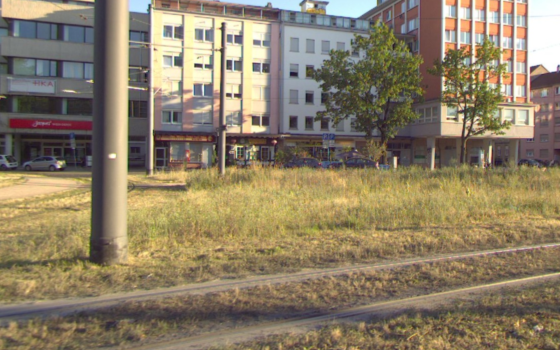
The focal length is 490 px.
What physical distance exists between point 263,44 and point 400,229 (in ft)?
163

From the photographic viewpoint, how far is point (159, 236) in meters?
8.76

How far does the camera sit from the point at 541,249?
7.20 m

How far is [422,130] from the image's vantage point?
2303 inches

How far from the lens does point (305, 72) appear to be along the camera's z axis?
61.8 meters

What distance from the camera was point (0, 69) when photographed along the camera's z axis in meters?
59.2

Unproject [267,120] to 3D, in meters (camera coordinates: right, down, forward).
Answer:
(-1.31, -6.03, 56.93)

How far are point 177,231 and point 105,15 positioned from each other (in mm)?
4149

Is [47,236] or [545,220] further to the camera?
[545,220]

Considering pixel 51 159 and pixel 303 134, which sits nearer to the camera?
pixel 51 159

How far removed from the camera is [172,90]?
54.0 m

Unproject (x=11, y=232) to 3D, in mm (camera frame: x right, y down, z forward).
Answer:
(-4825, 979, 9443)

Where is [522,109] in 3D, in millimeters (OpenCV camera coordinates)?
(30346, -7789, 58955)

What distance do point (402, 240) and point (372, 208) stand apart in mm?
4740

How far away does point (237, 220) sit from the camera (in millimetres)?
9793

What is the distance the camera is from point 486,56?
1915 inches

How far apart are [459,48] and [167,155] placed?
3548 cm

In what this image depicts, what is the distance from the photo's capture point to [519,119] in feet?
192

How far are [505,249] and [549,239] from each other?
1363 mm

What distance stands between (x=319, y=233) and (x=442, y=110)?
50023mm

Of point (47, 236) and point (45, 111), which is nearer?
point (47, 236)

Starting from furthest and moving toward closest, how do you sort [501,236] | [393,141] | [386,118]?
[393,141], [386,118], [501,236]

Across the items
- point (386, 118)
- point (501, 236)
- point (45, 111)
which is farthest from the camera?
point (45, 111)
